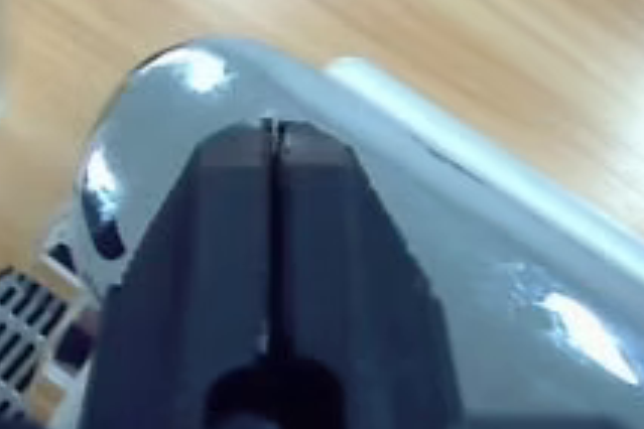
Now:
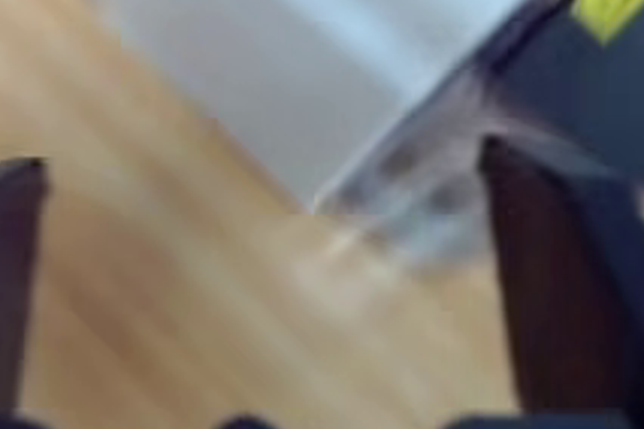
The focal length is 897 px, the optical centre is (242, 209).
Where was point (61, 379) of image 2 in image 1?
out of view
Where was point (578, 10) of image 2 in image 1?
out of view
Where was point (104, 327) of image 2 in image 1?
out of view
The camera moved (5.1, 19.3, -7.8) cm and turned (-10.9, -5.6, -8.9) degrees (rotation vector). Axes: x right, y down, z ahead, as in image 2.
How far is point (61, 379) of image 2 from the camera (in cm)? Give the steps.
Match in image 1: out of view, so can't triangulate
Depth by eye ≈ 34.6 cm
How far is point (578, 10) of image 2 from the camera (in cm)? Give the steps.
Match in image 1: out of view, so can't triangulate
Depth by eye ≈ 22.2 cm
